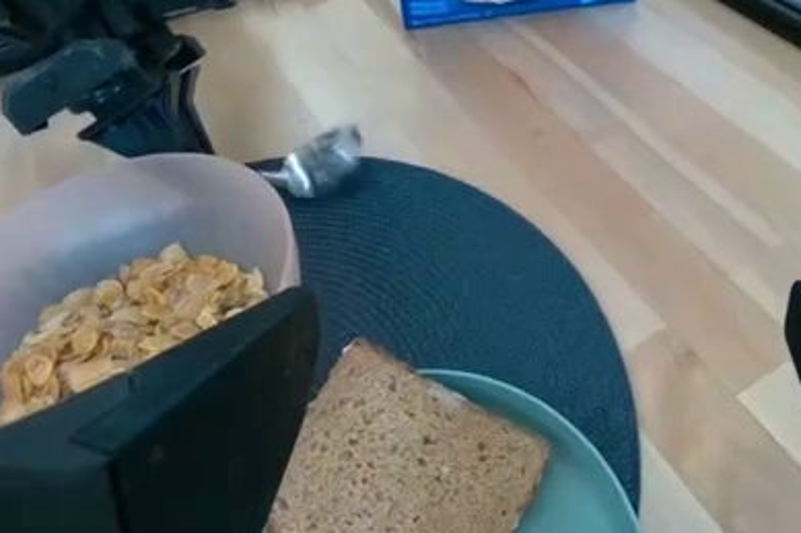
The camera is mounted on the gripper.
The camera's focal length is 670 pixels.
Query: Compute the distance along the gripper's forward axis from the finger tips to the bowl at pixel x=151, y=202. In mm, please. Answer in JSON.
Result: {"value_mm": 259}
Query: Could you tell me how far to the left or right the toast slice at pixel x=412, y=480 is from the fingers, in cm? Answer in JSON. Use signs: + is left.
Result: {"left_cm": 4.2}
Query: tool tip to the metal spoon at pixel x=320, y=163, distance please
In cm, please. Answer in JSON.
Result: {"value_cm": 34.2}
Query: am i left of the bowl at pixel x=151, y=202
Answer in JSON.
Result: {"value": false}
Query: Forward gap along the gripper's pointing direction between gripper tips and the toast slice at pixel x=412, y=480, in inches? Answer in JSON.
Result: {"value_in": 4.8}
